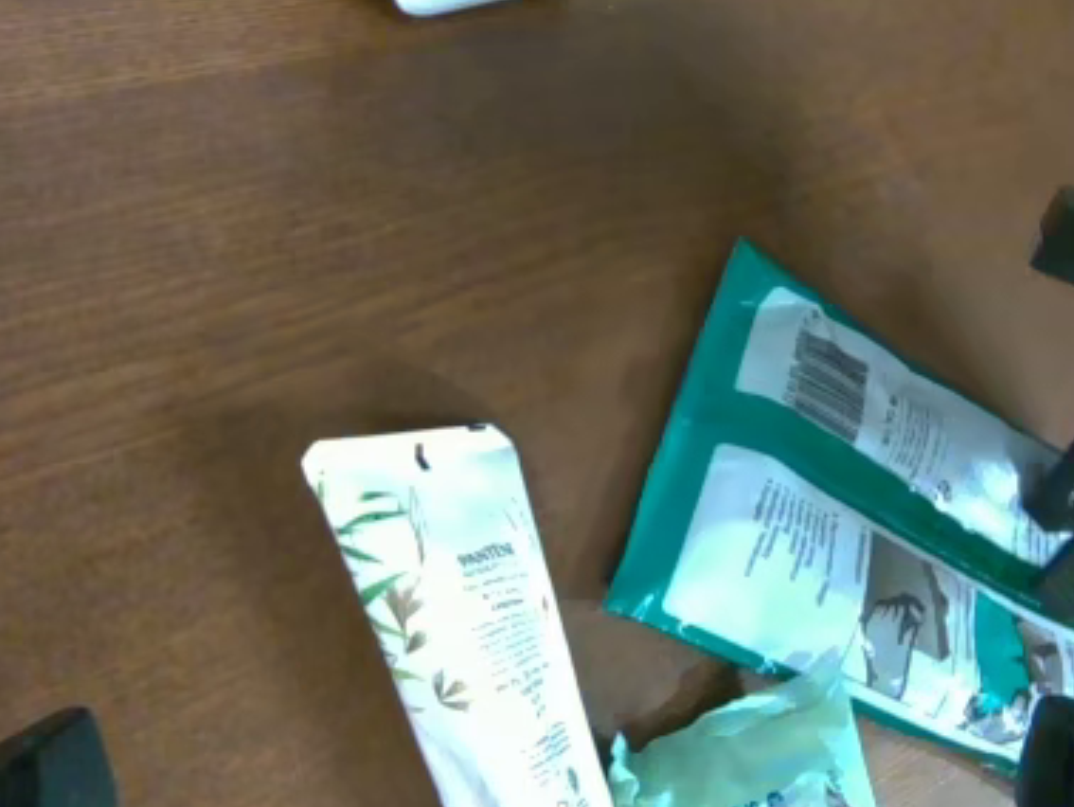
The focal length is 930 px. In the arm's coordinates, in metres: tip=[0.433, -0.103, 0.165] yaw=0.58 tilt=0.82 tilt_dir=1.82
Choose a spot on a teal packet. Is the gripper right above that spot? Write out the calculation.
Teal packet: pixel (742, 794)
Spot straight below the gripper: (357, 731)
Error right in the image: about 0.101 m
Error up in the image: about -0.016 m
Image right, in the arm's axes = (cos(yaw), sin(yaw)) = (cos(0.58), sin(0.58)) = (0.836, 0.548)
Image up, in the arm's axes = (-sin(yaw), cos(yaw)) = (-0.548, 0.836)
Move = error right * image right + error up * image up = 0.101 * (0.836, 0.548) + (-0.016) * (-0.548, 0.836) = (0.093, 0.042) m
New position = tip + move = (0.433, -0.103) + (0.093, 0.042) = (0.526, -0.061) m
Distance to move = sqrt(0.093^2 + 0.042^2) = 0.102 m
Lined up (within 0.02 m)? 0.102 >= 0.02, so no
